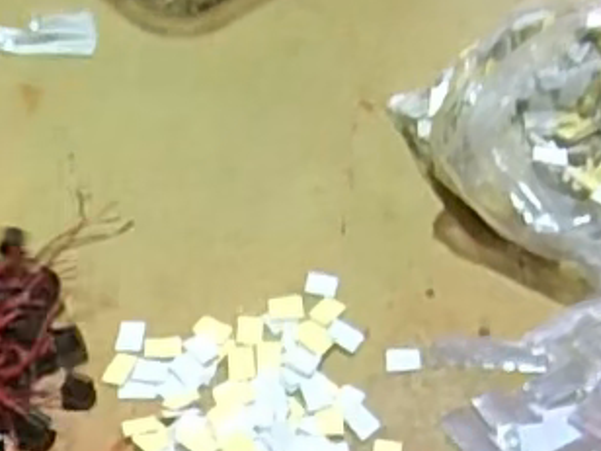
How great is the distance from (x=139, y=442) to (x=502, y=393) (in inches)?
5.61

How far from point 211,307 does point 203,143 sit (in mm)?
94

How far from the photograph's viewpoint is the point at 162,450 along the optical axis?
1.343ft

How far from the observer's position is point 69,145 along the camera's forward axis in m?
0.513

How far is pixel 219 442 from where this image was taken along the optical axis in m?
0.404

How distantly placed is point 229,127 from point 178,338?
0.395 ft

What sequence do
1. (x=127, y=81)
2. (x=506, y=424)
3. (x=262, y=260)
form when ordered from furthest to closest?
(x=127, y=81)
(x=262, y=260)
(x=506, y=424)

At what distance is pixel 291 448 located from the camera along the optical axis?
41.3 cm

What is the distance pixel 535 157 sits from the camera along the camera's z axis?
45.0cm

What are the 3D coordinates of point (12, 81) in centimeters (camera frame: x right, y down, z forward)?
(-13.9, -7.0, 54.1)

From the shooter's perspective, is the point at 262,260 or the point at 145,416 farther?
the point at 262,260

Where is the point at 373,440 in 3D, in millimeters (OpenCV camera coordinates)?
(28, 82, 418)

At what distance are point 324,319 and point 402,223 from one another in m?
0.064

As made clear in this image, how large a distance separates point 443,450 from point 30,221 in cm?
20.2

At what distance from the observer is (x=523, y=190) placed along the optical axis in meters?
0.439

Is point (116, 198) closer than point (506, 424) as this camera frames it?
No

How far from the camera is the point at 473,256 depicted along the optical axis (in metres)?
0.478

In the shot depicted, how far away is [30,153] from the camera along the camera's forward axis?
0.508 metres

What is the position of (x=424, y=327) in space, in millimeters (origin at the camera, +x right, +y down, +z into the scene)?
(51, 42, 453)

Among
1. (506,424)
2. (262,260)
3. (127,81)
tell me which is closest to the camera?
(506,424)

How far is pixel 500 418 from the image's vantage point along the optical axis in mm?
424

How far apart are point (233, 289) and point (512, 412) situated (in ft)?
0.411

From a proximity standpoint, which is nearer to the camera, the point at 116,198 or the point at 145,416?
the point at 145,416
